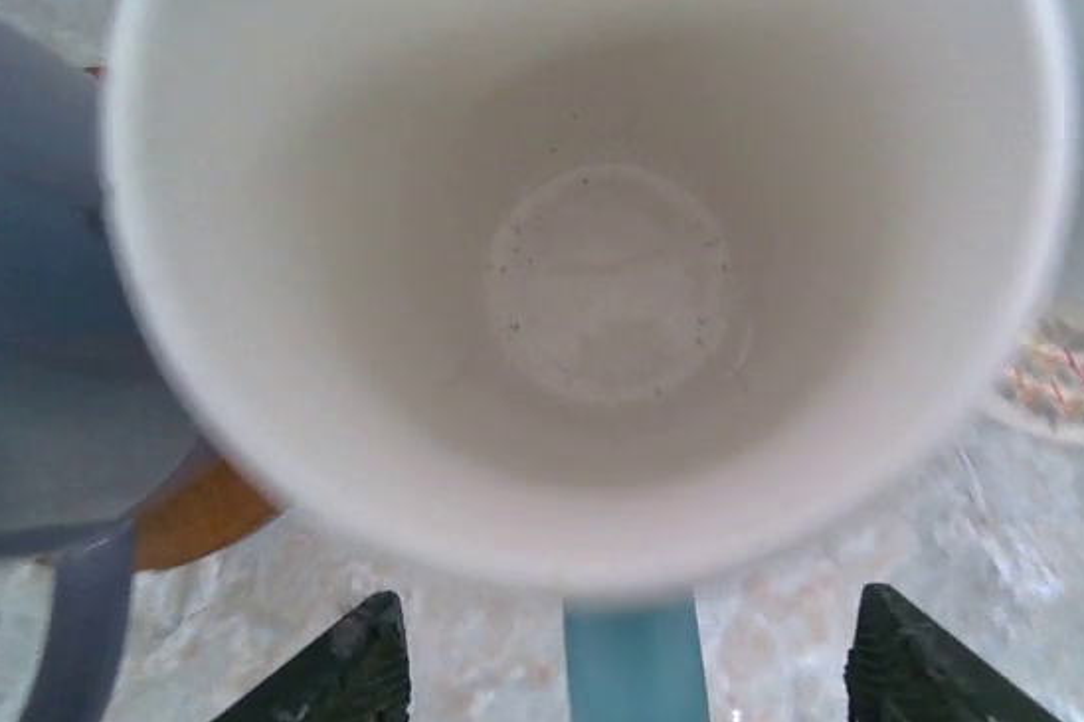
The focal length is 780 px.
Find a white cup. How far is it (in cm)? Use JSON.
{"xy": [574, 232], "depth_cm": 16.9}
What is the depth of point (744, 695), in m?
0.170
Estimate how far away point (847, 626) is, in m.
0.171
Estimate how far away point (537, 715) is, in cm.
17.1
